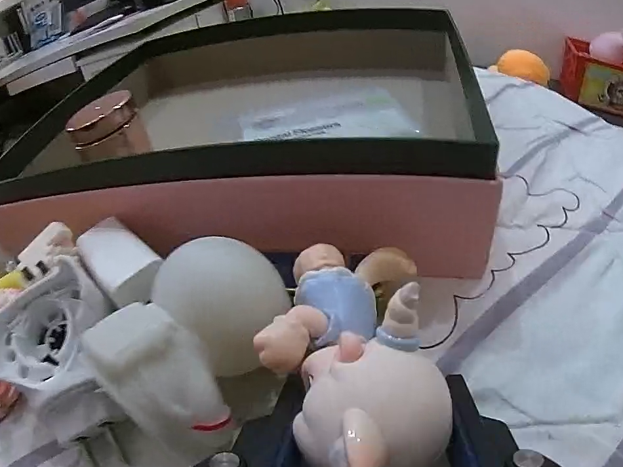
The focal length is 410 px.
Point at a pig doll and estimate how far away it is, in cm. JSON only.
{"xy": [374, 424], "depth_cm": 8.4}
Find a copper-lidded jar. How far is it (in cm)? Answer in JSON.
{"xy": [108, 128], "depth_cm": 17.6}
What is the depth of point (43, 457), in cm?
10.7
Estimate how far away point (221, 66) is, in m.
0.308
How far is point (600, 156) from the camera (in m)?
0.216
